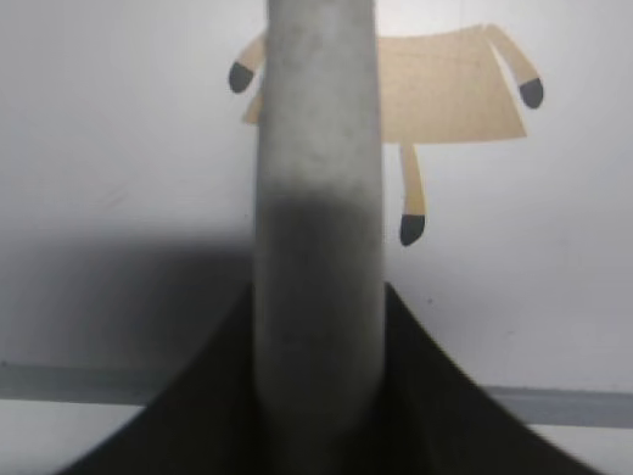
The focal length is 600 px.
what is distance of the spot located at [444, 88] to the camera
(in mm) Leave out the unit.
116
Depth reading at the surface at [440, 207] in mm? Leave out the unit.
119
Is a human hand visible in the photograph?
No, none is visible.
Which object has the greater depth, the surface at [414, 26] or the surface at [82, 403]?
surface at [82, 403]
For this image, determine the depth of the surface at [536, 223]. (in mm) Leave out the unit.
118
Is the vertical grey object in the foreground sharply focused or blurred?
Blurred
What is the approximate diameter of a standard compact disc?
A standard compact disc is approximately 12 centimetres in diameter.
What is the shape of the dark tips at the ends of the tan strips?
The dark tips are rounded, resembling small ovals.
